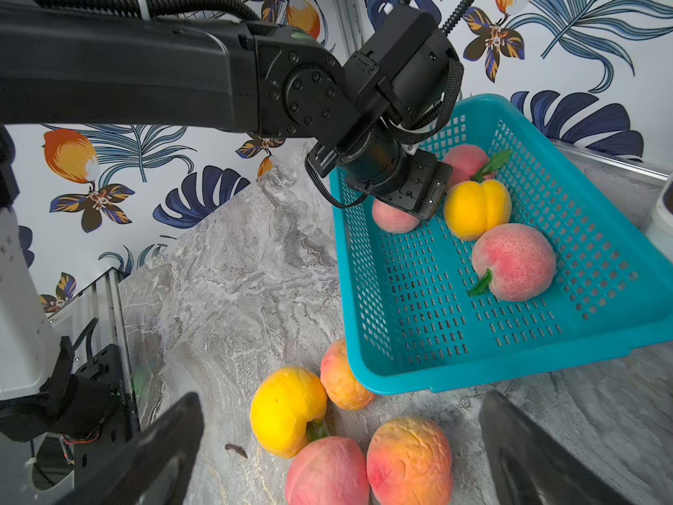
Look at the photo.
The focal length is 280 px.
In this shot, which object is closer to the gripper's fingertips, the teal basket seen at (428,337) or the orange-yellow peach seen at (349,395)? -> The orange-yellow peach.
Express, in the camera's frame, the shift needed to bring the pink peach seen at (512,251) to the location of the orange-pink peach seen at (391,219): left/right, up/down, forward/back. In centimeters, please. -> Left 10.8 cm; up 3.9 cm; forward 10.1 cm.
